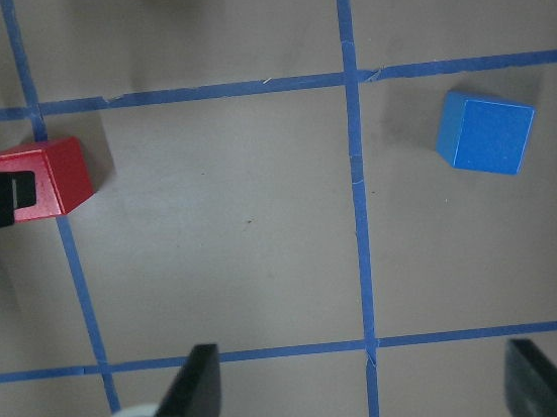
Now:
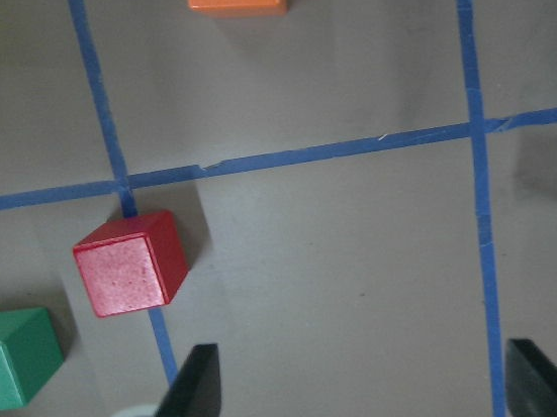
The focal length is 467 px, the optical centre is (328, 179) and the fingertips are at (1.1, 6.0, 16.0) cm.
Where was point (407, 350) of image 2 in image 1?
[289, 274]
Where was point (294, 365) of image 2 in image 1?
[189, 282]
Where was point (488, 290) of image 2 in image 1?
[360, 223]
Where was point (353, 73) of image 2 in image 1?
[240, 20]
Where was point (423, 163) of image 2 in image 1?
[302, 106]
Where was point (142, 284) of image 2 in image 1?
[41, 196]
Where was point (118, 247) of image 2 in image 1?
[20, 162]
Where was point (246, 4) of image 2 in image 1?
out of view
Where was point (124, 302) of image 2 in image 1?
[26, 211]
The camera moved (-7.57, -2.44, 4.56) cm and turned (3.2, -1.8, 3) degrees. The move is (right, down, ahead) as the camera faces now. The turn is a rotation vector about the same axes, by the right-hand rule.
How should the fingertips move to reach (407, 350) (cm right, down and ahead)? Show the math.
Match in image 1: (289, 274)
Lens distortion: small
With the camera's turn undone = (289, 274) rotated by (-3.2, 1.8, -3) degrees = (309, 303)
Parallax in x = 309 − 407 = -98 px
Pixels from centre = 309 − 328 = -19 px
Depth = (focal length × move right − pixels from centre × move ahead) ÷ parallax = (467 × (-7.57) − (-19) × 4.56) ÷ (-98) = (-3535.19 − (-86.64)) ÷ (-98) = -3448.55 ÷ (-98) = 35.2 cm
Right of the camera = (x − centre x) × depth ÷ focal length = (407 − 328) × 35.2 ÷ 467 = 6.0 cm
Down from the camera = (y − centre y) × depth ÷ focal length = (350 − 179) × 35.2 ÷ 467 = 12.9 cm
From the fingertips = (right, down, depth) − fingertips = (6.0, 12.9, 35.2) − (1.1, 6.0, 16.0) = (4.9, 6.9, 19.2) cm
Between the fingers? no
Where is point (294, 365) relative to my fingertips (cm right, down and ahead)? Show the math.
Match in image 1: (189, 282)
Lens distortion: small
With the camera's turn undone = (189, 282) rotated by (-3.2, 1.8, -3) degrees = (209, 316)
Parallax in x = 209 − 294 = -85 px
Pixels from centre = 209 − 328 = -119 px
Depth = (focal length × move right − pixels from centre × move ahead) ÷ parallax = (467 × (-7.57) − (-119) × 4.56) ÷ (-85) = (-3535.19 − (-542.64)) ÷ (-85) = -2992.55 ÷ (-85) = 35.2 cm
Right of the camera = (x − centre x) × depth ÷ focal length = (294 − 328) × 35.2 ÷ 467 = -2.6 cm
Down from the camera = (y − centre y) × depth ÷ focal length = (365 − 179) × 35.2 ÷ 467 = 14.0 cm
From the fingertips = (right, down, depth) − fingertips = (-2.6, 14.0, 35.2) − (1.1, 6.0, 16.0) = (-3.7, 8.0, 19.2) cm
Between the fingers? no
